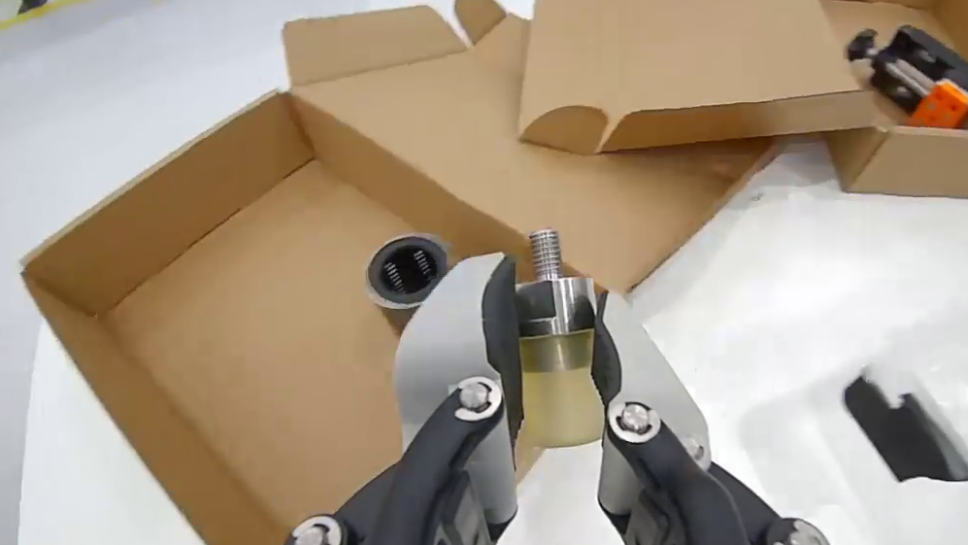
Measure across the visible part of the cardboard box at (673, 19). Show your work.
Real size ≈ 26.5 cm
Edges: (532, 33), (819, 6)
Apparent size = √((819 − 532)² + (33 − 6)²) = 288 px
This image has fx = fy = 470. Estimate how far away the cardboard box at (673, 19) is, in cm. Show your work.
Depth = focal length × real size / apparent size = 470 × 26.5 / 288 = 43.2 cm
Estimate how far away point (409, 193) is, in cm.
32.9
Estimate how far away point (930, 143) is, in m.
0.334
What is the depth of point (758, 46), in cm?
38.3
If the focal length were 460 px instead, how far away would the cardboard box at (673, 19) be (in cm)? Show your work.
Depth = focal length × real size / apparent size = 460 × 26.5 / 288 = 42.3 cm
